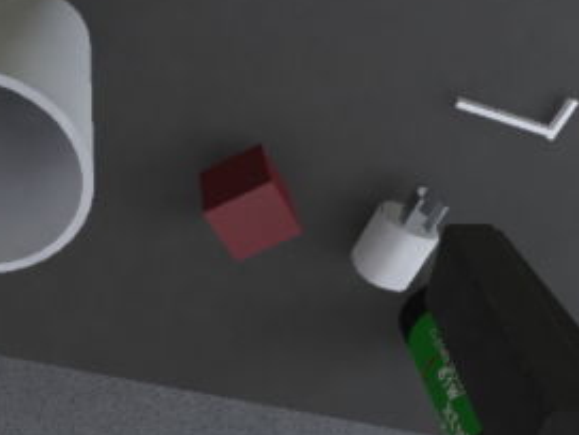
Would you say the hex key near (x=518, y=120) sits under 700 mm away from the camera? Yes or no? Yes
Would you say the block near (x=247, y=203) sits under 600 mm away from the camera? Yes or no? Yes
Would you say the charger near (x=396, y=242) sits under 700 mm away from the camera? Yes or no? Yes
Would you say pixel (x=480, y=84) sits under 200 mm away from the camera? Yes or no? No
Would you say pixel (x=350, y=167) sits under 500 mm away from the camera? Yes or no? Yes
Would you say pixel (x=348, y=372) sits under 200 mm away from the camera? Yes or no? No
